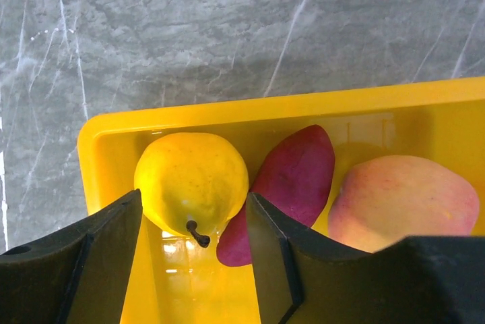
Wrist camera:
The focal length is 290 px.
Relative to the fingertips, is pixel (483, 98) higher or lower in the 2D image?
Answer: higher
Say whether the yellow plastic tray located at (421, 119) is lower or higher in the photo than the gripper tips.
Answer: higher
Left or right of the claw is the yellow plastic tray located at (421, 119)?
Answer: right
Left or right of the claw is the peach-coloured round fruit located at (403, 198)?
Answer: right
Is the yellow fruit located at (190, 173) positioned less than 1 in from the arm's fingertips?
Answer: yes
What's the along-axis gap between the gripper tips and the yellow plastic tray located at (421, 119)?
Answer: 7.4 cm
